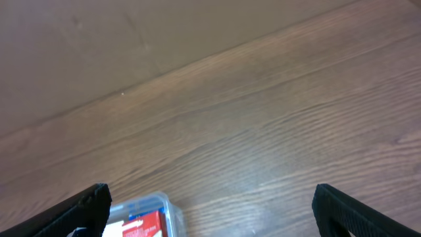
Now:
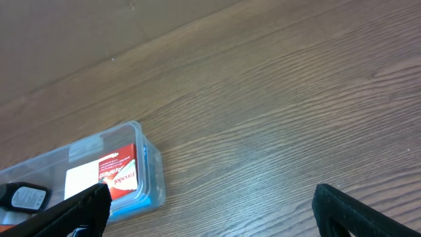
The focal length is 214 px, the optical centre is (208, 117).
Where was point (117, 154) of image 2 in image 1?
[142, 222]
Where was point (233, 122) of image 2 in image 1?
[256, 181]
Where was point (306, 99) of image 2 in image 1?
[329, 162]
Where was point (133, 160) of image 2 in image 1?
[159, 231]
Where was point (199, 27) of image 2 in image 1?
[214, 65]
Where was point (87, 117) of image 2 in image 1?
[99, 161]
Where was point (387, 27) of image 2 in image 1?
[408, 87]
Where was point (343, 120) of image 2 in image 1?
[368, 189]
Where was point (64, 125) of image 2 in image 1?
[75, 168]
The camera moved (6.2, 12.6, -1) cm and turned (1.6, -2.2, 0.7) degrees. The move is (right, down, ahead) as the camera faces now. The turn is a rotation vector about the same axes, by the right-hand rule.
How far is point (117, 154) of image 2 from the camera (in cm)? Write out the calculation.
In image 1: (142, 222)
Lens distortion: small
Without the rotation = (142, 222) rotated by (-1.6, 2.2, -0.7) degrees = (151, 229)
Parallax in y = 229 - 154 = 75 px
Pixels from centre = 229 - 117 = 112 px
Depth = (focal length * move down - pixels from centre * move ahead) / parallax = (214 * 12.6 - 112 * (-1)) / 75 = (2696.4 - (-112)) / 75 = 2808.4 / 75 = 37.4 cm
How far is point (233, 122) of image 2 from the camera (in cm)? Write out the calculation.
In image 1: (256, 181)
Lens distortion: small
Without the rotation = (256, 181) rotated by (-1.6, 2.2, -0.7) degrees = (266, 188)
Parallax in y = 188 - 122 = 66 px
Pixels from centre = 188 - 117 = 71 px
Depth = (focal length * move down - pixels from centre * move ahead) / parallax = (214 * 12.6 - 71 * (-1)) / 66 = (2696.4 - (-71)) / 66 = 2767.4 / 66 = 41.9 cm
